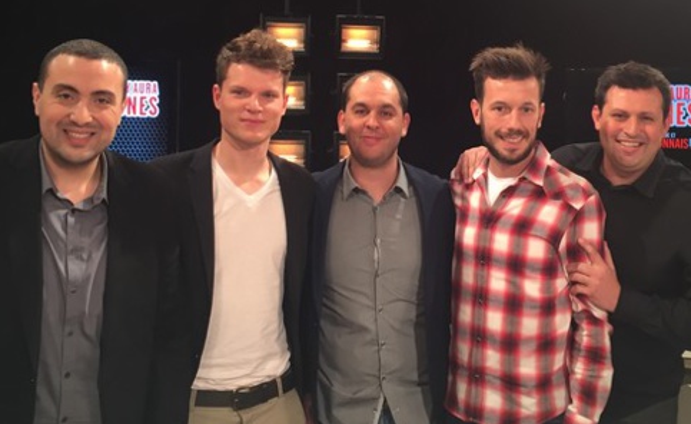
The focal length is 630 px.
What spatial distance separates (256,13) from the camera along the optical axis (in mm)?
5406

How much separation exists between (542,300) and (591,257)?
7.2 inches

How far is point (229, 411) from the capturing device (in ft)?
5.84

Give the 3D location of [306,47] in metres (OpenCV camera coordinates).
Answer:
(-0.28, -1.17, 4.52)

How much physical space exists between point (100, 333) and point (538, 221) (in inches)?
47.2

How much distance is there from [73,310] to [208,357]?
42 cm

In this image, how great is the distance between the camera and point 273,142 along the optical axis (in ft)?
14.6

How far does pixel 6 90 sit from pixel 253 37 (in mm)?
4229

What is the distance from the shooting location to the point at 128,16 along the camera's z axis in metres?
5.33

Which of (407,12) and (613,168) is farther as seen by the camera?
(407,12)

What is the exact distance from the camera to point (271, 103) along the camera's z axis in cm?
190

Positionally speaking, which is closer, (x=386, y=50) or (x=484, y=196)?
(x=484, y=196)

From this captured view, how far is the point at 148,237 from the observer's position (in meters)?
1.60

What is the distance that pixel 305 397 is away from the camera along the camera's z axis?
1965mm

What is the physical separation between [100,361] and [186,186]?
54 cm

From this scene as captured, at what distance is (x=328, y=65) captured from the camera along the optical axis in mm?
4653

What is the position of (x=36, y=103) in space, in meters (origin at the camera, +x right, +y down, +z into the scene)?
(-0.79, -0.28, 1.60)

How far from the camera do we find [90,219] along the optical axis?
157cm

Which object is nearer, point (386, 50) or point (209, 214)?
point (209, 214)

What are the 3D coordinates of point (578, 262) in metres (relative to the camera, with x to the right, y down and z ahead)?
(0.66, 0.14, 1.80)

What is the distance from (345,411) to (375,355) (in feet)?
0.61
